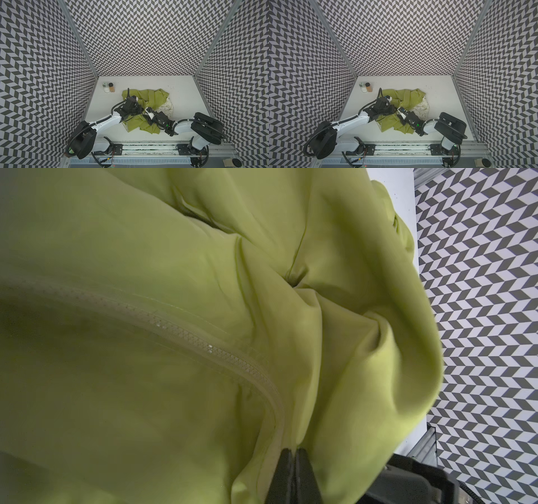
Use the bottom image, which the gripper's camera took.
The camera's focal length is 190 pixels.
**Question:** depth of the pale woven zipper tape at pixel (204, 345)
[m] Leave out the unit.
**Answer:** 0.123

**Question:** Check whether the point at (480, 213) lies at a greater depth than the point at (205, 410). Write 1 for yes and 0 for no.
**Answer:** 1

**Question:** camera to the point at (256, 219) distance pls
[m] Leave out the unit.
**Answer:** 0.140

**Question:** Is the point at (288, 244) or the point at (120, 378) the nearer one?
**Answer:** point at (120, 378)

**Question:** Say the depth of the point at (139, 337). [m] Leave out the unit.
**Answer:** 0.108

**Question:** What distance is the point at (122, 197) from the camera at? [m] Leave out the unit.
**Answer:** 0.095

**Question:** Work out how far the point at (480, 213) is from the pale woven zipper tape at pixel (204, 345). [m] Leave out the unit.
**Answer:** 0.725

